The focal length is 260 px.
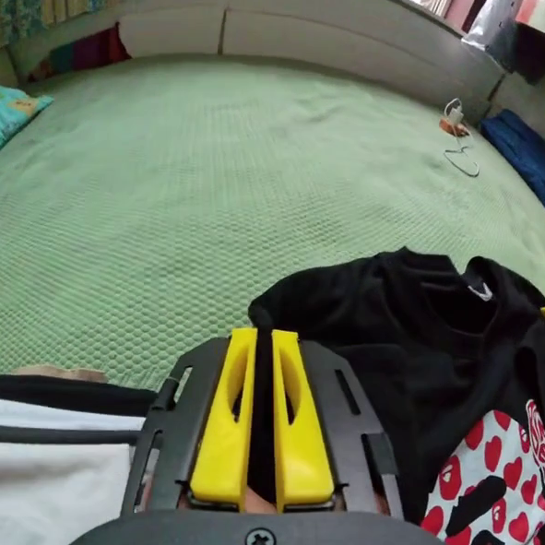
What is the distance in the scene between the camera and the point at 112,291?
0.217 m

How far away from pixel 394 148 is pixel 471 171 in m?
0.311

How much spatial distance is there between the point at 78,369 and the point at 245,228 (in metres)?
0.210

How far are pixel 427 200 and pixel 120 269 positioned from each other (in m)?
0.492

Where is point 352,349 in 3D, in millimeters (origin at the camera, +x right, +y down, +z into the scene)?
(69, 63, 206)

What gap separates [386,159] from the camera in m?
0.495

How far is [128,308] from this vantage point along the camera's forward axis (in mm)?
208

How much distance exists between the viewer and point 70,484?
0.082m

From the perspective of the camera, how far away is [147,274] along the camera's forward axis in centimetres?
23.2

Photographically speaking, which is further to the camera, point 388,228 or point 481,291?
point 388,228

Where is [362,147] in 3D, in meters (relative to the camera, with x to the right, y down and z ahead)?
(0.182, -0.269, 0.505)

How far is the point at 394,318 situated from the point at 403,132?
2.170 feet

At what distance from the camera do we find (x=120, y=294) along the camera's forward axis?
0.216m

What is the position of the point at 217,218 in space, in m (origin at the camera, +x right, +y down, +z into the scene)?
(-0.060, -0.062, 0.287)

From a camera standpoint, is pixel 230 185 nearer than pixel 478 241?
Yes

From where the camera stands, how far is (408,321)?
9.22 inches

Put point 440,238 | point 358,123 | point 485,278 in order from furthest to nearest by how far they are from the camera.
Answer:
point 358,123 → point 440,238 → point 485,278

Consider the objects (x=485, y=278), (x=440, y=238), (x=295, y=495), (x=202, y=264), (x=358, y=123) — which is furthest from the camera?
(x=358, y=123)

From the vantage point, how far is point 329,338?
20.7 centimetres

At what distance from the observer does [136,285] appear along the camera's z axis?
22.3cm

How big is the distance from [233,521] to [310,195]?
346 millimetres

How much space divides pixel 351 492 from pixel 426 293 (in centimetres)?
24.4

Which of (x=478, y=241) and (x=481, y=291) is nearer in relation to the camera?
(x=481, y=291)
